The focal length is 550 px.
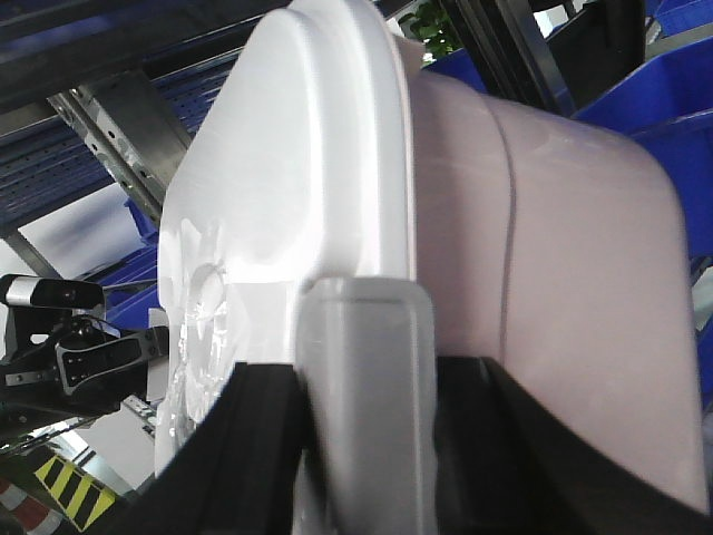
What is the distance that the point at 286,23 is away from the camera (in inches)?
5.40

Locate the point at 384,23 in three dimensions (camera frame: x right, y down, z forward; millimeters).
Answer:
(6, -52, 129)

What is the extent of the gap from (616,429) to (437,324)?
5.7 centimetres

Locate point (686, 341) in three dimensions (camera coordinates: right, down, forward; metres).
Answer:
(0.089, 0.026, 0.151)

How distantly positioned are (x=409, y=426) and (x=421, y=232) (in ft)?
0.144

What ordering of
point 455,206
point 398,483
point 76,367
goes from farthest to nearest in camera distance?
point 76,367 > point 455,206 > point 398,483

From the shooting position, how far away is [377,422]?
0.091 meters

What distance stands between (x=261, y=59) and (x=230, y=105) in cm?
3.5

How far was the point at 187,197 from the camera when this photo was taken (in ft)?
0.757

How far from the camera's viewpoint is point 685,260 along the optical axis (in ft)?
0.522

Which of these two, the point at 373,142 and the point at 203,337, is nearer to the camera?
the point at 373,142

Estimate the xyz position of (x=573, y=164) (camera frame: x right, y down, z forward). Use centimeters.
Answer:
(5.8, -2.2, 14.9)

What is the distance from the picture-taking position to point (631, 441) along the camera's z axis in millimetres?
139

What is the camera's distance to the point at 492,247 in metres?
0.132

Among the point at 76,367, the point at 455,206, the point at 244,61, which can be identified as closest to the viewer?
the point at 455,206

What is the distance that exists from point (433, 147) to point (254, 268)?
56 millimetres

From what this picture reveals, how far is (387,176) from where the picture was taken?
11.6 centimetres

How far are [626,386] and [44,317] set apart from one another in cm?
41.7

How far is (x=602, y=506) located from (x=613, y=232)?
9.8 cm

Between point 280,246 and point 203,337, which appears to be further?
point 203,337

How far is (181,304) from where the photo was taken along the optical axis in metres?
0.218

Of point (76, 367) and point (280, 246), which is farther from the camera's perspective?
point (76, 367)

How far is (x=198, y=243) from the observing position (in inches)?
7.86
